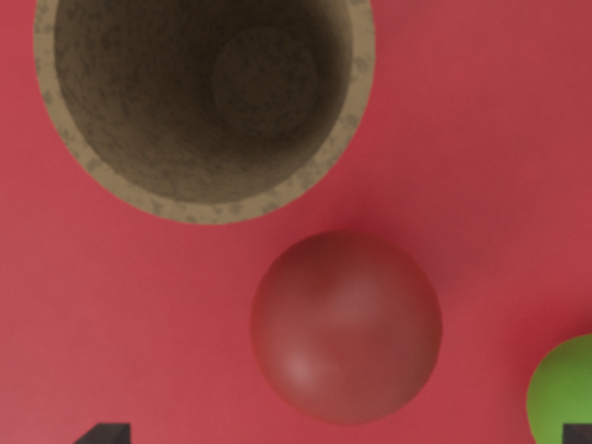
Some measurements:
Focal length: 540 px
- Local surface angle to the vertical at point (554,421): 26 deg
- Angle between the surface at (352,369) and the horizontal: 7 deg
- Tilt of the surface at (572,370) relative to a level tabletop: 75 deg
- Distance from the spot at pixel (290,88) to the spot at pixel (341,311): 9.2 cm
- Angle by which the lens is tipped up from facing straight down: 12 deg
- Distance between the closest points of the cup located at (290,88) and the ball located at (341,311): 2.5 cm
